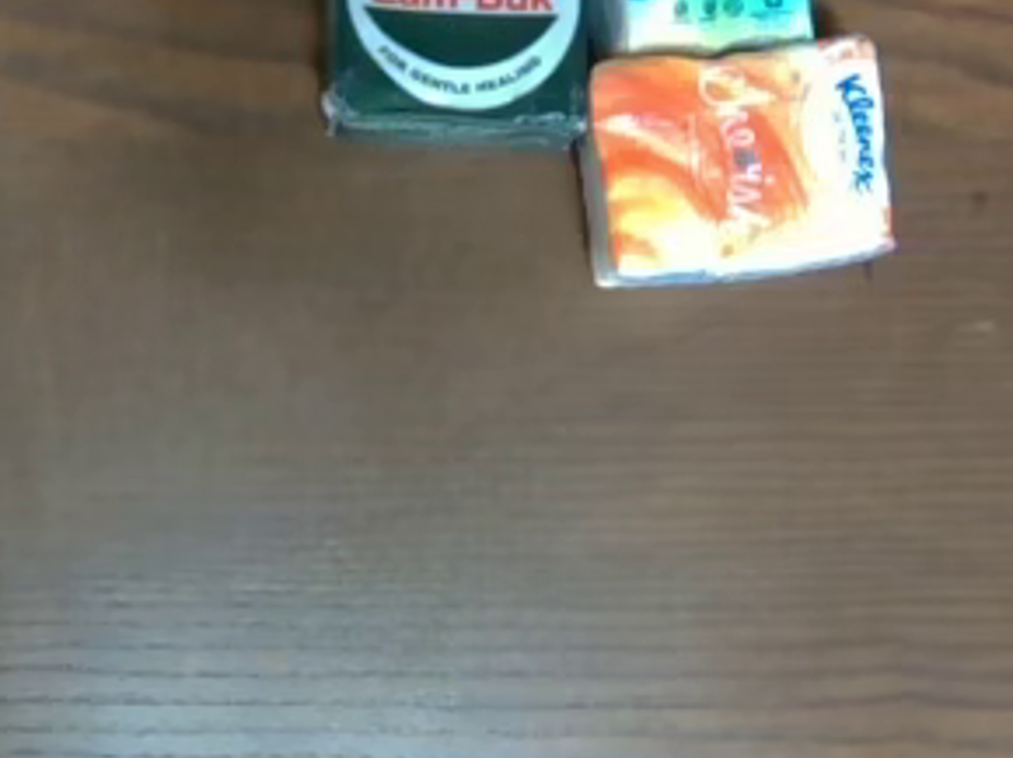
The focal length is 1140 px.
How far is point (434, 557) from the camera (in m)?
0.30
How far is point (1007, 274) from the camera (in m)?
0.31
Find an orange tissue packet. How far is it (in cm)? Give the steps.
Position in the image: (738, 141)
Opposite edges: (584, 177), (884, 149)
Size in pixels = sqrt((884 - 584)^2 + (177 - 149)^2) = 301 px
True size ≈ 7.3 cm
Distance from the camera = focal length * true size / size in pixels = 1140 * 7.3 / 301 = 27.6 cm
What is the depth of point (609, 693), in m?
0.30
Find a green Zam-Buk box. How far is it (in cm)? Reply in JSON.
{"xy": [459, 12], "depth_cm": 27.0}
